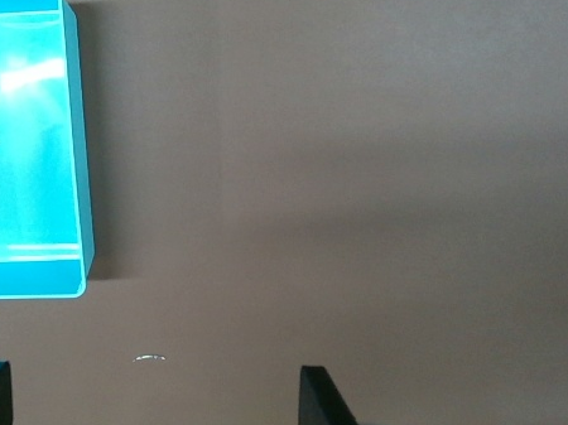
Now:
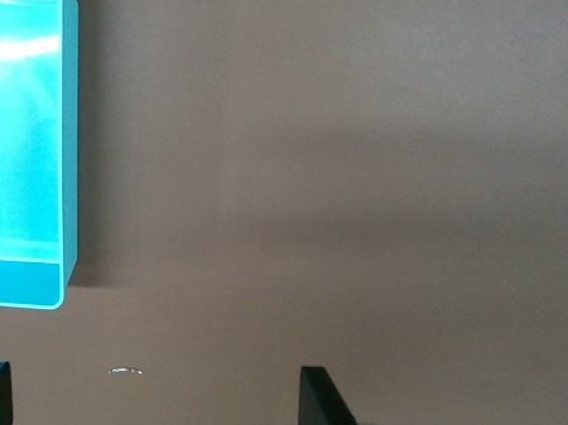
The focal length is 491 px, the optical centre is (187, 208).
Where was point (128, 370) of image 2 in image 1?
[152, 357]
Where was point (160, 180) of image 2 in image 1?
[166, 173]
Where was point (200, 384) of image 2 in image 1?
[221, 365]
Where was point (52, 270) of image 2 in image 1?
[72, 265]
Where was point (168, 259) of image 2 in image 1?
[180, 246]
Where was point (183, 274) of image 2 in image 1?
[196, 259]
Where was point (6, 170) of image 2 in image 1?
[23, 177]
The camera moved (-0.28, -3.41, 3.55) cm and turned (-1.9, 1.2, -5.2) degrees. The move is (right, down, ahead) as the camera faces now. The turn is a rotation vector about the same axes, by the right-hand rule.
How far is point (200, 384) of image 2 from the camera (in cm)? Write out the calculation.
Same point in image 1: (221, 365)
Lens distortion: small
Corrected for the turn = (221, 365) rotated by (1.9, -1.2, 5.2) degrees = (197, 349)
Shift in y = 349 − 384 = -35 px
Pixels from centre = 349 − 208 = 141 px
Depth = (focal length × move down − pixels from centre × move ahead) / shift = (491 × (-3.41) − 141 × 3.55) / (-35) = (-1674.31 − 500.55) / (-35) = -2174.86 / (-35) = 62.1 cm
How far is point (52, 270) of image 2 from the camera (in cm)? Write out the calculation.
Same point in image 1: (72, 265)
Lens distortion: small
Corrected for the turn = (72, 265) rotated by (1.9, -1.2, 5.2) degrees = (57, 238)
Shift in y = 238 − 270 = -32 px
Pixels from centre = 238 − 208 = 30 px
Depth = (focal length × move down − pixels from centre × move ahead) / shift = (491 × (-3.41) − 30 × 3.55) / (-32) = (-1674.31 − 106.5) / (-32) = -1780.81 / (-32) = 55.7 cm
